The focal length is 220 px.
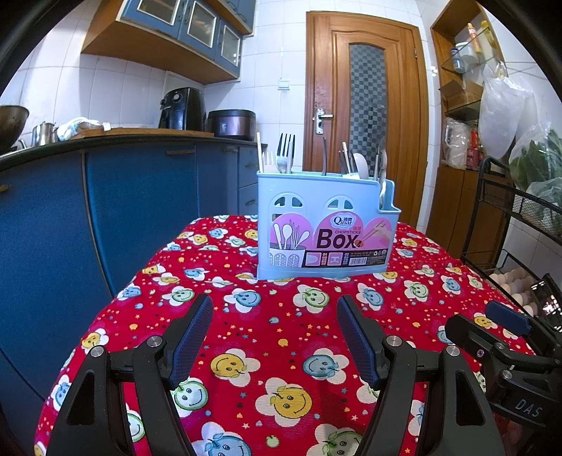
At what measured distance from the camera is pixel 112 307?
0.188 meters

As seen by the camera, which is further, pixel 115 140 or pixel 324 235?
pixel 115 140

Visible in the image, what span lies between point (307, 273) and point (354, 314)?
0.586 feet

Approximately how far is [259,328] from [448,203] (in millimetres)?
1234

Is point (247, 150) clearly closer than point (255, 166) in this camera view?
Yes

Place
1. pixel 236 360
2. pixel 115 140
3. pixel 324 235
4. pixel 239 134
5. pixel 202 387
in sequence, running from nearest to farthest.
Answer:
pixel 202 387 → pixel 236 360 → pixel 324 235 → pixel 115 140 → pixel 239 134

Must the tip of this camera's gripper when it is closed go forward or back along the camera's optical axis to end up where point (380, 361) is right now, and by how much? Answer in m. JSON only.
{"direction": "back", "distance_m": 0.067}

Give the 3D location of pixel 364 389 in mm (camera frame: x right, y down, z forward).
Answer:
(66, 113, 126)

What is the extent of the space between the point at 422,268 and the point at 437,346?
0.610 feet

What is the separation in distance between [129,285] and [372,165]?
1442mm

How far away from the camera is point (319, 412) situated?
0.368 feet

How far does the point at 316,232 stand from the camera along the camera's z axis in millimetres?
248

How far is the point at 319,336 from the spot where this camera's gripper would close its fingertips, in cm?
8.7

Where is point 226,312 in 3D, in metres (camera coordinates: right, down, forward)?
(-0.051, 0.072, 0.207)

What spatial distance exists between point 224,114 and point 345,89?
797mm

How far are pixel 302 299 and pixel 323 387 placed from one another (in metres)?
0.104

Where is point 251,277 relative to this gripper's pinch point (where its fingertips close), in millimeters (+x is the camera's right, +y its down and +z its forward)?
(-34, 16, 164)

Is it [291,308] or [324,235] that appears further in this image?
[324,235]

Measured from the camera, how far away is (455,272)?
0.877 ft

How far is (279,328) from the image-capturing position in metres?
0.196

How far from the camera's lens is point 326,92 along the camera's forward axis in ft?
3.780

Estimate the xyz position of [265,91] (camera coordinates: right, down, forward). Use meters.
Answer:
(-0.076, -1.043, 1.263)

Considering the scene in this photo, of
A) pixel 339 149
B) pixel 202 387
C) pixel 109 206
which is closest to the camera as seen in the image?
pixel 202 387

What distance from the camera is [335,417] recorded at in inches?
4.20

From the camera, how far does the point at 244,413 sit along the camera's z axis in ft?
0.365

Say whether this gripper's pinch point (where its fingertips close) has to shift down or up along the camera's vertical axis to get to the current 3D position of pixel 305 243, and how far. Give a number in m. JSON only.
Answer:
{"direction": "up", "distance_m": 0.031}

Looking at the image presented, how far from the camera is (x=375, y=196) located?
0.236 metres
